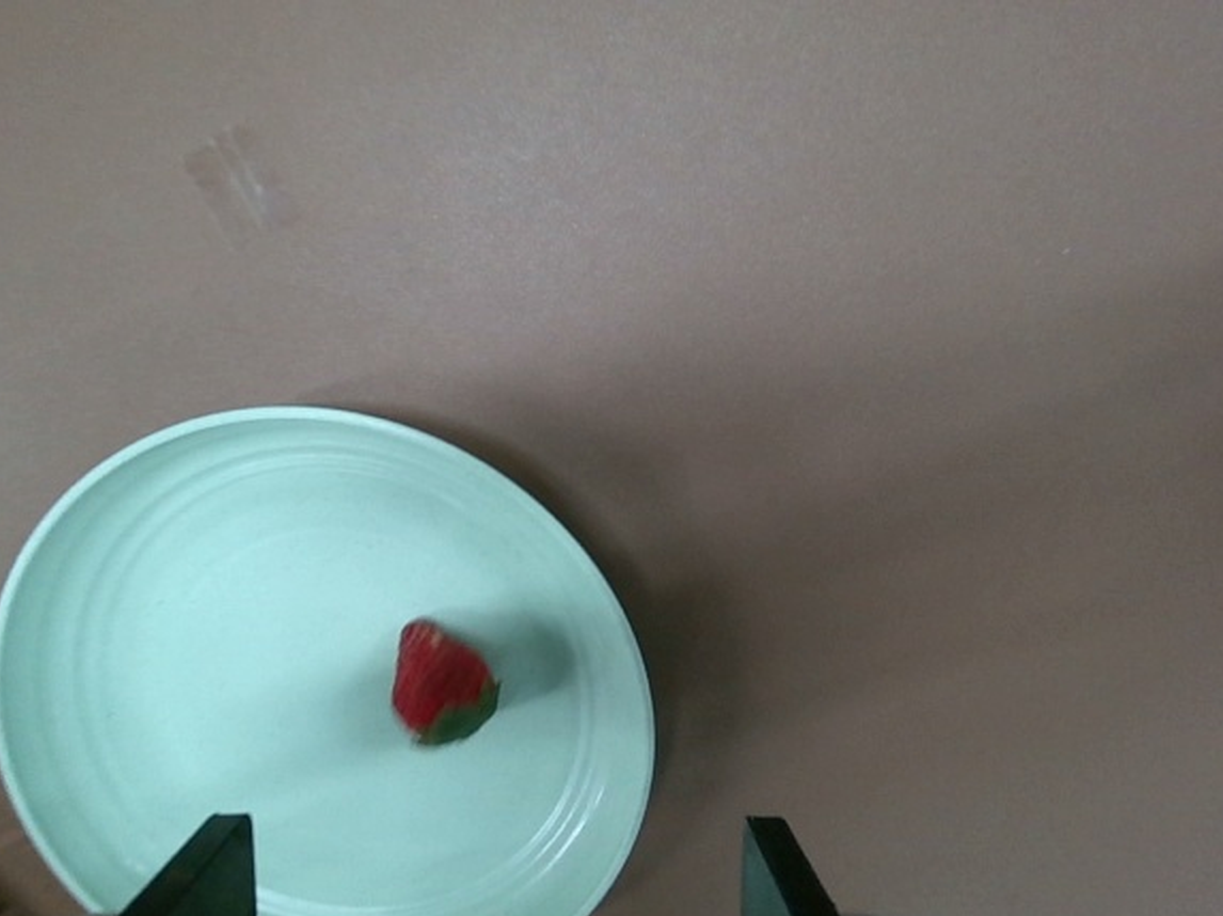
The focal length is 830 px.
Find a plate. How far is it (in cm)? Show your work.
Position in the image: (97, 558)
Edges: (36, 530), (608, 887)
Apparent span = √((608 - 36)² + (887 - 530)²) = 674 px
True span ≈ 19.6 cm
Distance from the camera = focal length · true span / apparent span = 830 · 19.6 / 674 = 24.1 cm
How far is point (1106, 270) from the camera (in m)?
0.227
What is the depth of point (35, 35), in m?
0.223
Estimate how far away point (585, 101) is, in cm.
22.2
